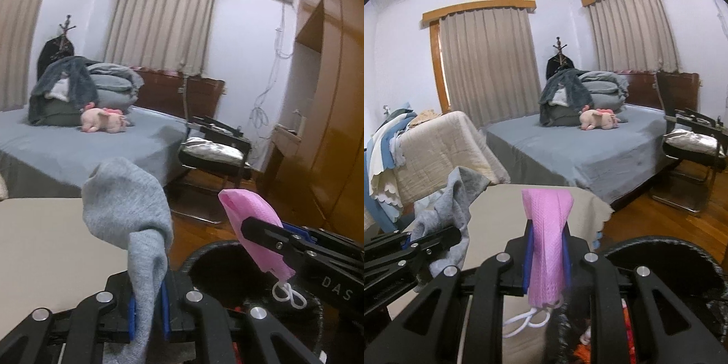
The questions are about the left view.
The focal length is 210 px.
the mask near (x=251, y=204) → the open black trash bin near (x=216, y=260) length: 301 millimetres.
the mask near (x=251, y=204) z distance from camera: 162 millimetres.
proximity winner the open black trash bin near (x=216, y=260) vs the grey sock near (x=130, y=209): The grey sock.
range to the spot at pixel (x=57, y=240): 330 millimetres.
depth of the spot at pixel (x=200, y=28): 2035 millimetres.
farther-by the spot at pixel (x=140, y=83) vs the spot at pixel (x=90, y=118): 321 millimetres.
